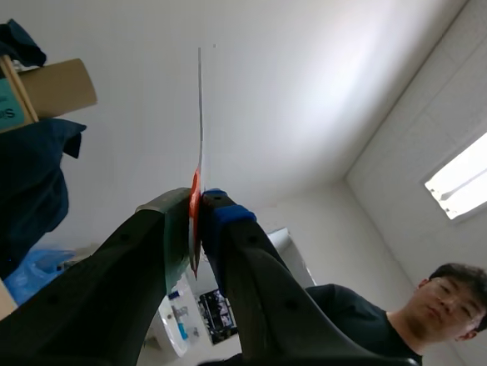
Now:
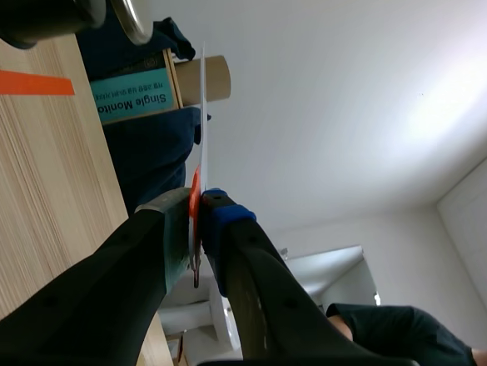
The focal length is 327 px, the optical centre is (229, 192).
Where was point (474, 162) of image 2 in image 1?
[368, 135]
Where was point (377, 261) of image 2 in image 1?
[302, 239]
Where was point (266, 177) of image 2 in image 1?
[180, 177]
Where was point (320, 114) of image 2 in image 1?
[219, 108]
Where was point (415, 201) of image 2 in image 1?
[327, 178]
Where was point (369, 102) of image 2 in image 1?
[264, 91]
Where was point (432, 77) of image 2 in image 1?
[316, 62]
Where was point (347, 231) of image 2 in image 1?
[271, 216]
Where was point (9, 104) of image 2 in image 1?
out of view
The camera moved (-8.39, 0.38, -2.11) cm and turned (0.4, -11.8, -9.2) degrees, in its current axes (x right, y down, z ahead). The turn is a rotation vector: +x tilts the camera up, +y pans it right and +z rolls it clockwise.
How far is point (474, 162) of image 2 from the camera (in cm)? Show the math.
In image 1: (368, 135)
Lens distortion: too large to triangulate
Estimated depth ≈ 182.9 cm
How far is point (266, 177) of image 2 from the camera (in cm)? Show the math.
In image 1: (180, 177)
Lens distortion: small
Corrected for the turn = (180, 177) rotated by (-0.4, 11.8, 9.2) degrees = (250, 177)
Shift in x = 250 - 266 = -16 px
Pixels from centre = 250 - 229 = 21 px
Depth = (focal length * move right - pixels from centre * move ahead) / shift = (327 * (-8.39) - 21 * (-2.11)) / (-16) = (-2743.53 - (-44.31)) / (-16) = -2699.22 / (-16) = 168.7 cm
